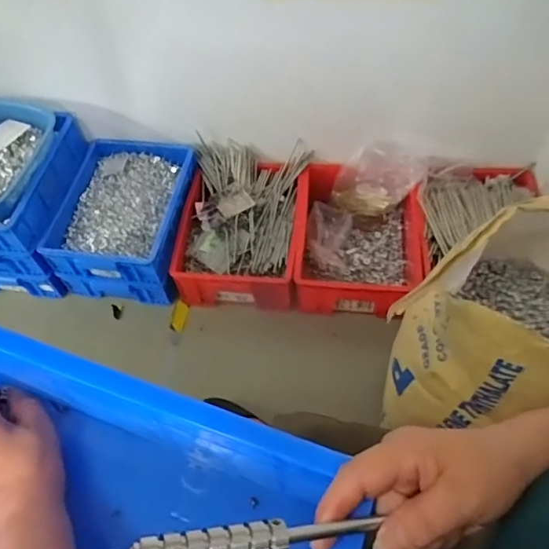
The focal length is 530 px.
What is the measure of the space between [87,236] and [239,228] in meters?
0.393

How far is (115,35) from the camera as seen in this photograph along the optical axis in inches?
52.11

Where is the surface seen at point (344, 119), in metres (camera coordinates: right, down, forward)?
(0.198, -0.439, 1.488)

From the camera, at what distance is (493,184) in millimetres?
1391

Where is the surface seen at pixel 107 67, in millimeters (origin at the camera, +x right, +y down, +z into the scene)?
(-455, -567, 1428)

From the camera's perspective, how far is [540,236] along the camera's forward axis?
89.9 cm

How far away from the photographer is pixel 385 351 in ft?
4.418

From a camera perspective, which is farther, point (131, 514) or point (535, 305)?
point (535, 305)

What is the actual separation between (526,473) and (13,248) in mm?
1284

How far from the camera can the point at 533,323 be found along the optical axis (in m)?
0.944

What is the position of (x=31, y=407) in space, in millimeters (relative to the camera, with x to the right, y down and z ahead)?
(-199, 109, 429)

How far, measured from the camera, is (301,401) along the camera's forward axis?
138.9 cm

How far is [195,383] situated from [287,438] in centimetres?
108.6

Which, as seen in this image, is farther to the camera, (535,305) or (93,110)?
(93,110)

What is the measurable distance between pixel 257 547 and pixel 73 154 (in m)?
1.450

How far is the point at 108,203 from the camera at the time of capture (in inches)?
55.95

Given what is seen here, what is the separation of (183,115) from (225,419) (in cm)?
129.7

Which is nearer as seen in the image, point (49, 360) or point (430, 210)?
point (49, 360)

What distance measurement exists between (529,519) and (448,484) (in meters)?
0.044

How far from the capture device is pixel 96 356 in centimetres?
141.5

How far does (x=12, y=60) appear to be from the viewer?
1477 millimetres

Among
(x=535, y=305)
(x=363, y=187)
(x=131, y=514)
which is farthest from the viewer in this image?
(x=363, y=187)

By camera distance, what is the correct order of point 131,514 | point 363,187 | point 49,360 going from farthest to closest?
point 363,187
point 131,514
point 49,360
